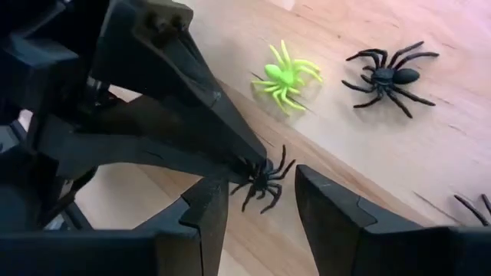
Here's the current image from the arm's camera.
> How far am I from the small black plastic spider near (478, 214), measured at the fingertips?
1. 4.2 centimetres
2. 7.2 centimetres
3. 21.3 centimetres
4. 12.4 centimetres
2
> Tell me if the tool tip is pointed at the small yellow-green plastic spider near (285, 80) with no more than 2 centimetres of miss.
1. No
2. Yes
1
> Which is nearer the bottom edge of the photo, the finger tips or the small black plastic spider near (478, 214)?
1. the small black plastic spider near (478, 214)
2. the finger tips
1
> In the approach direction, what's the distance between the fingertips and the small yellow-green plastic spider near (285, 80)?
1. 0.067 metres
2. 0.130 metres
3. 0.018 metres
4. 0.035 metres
3
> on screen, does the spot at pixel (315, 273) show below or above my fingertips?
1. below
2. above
1
